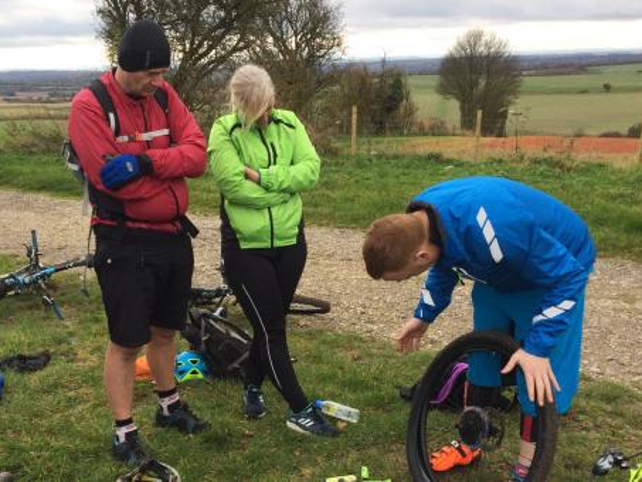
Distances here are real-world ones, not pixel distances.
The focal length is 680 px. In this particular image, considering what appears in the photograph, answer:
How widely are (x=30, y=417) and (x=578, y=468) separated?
3.28 metres

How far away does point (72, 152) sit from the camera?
3.47 m

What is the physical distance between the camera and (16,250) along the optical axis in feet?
31.0

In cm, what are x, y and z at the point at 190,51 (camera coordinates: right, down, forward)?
(-380, -551, 1955)

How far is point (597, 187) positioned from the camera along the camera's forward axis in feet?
37.7

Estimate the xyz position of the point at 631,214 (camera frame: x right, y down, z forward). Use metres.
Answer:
(4.11, -0.35, 9.38)

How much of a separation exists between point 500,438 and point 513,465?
0.18 m

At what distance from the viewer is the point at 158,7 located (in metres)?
18.8

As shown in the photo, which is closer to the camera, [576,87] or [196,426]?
[196,426]

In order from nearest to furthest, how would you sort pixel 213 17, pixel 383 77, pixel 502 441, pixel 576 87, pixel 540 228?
pixel 540 228 → pixel 502 441 → pixel 213 17 → pixel 383 77 → pixel 576 87

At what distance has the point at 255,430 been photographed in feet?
13.6

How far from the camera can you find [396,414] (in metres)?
4.33

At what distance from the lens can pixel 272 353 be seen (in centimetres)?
395

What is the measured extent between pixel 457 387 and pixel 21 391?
2.93m

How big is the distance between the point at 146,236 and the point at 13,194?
12.5m

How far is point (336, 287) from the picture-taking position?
7.36m

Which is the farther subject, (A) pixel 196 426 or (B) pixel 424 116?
(B) pixel 424 116

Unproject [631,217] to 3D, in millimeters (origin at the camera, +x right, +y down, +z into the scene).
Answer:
(4083, -309, 9306)

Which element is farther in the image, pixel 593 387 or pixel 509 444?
pixel 593 387

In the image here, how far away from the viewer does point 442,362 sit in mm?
3600

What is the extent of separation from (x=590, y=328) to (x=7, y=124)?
2016 centimetres

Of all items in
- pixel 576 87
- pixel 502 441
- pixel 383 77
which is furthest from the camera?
pixel 576 87

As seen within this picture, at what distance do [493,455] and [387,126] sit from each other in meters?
29.6
